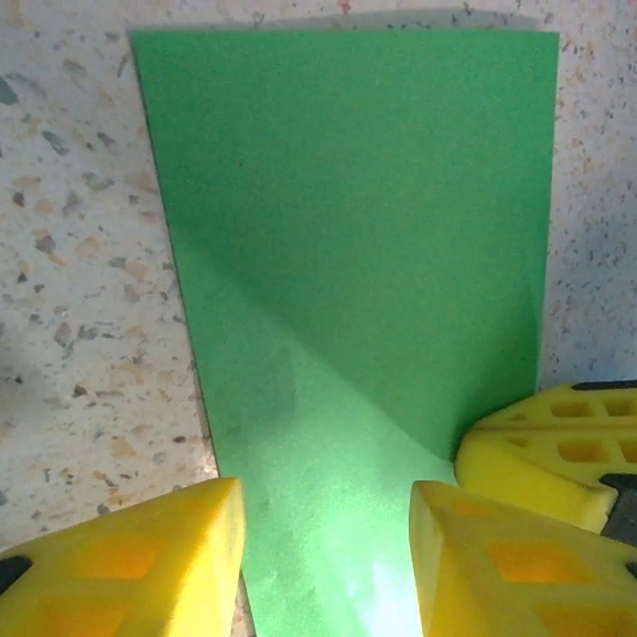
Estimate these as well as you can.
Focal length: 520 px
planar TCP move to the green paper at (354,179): right by 1 cm / up by 5 cm
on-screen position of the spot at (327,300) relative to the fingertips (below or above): above
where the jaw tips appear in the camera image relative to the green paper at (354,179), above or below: below
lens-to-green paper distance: 10 cm
